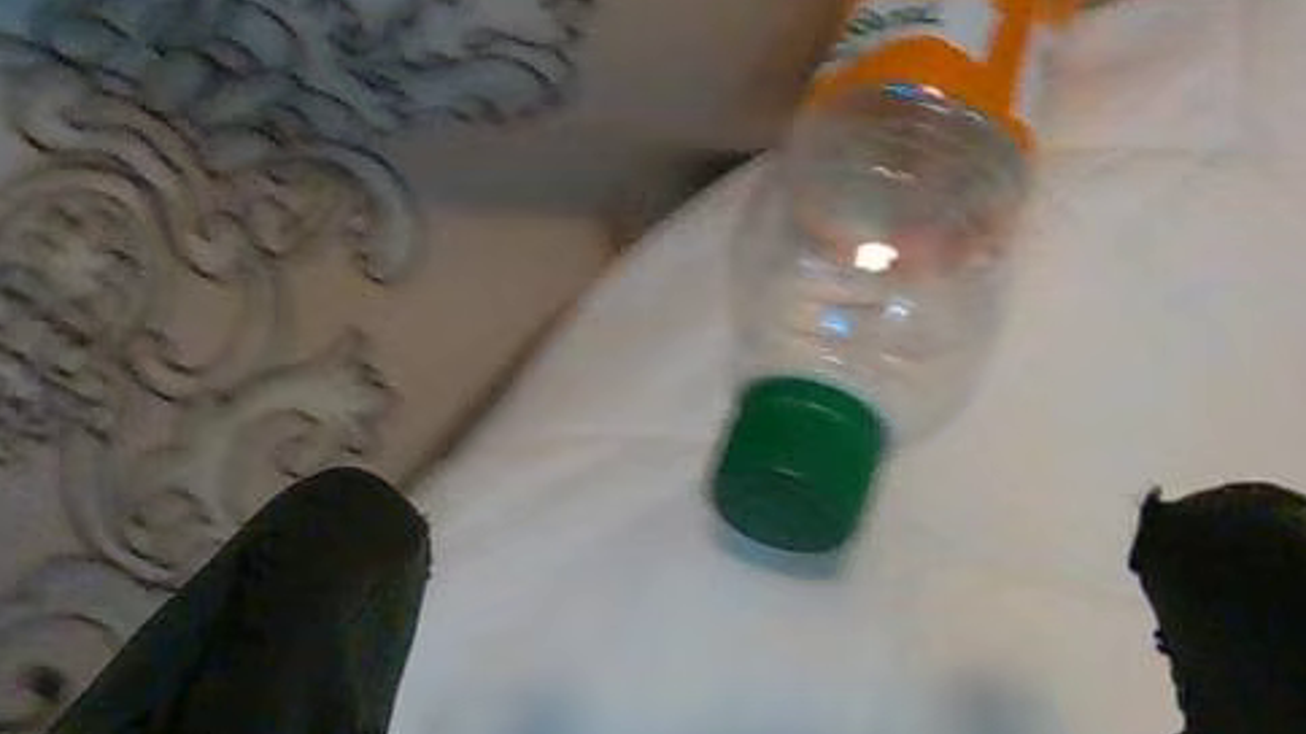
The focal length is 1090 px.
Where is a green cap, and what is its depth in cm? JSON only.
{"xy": [805, 443], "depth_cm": 18.1}
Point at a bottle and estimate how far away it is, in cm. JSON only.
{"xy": [878, 222], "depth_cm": 20.0}
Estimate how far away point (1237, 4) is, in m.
0.265
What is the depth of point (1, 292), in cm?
17.3
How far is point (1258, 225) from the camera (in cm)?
23.5
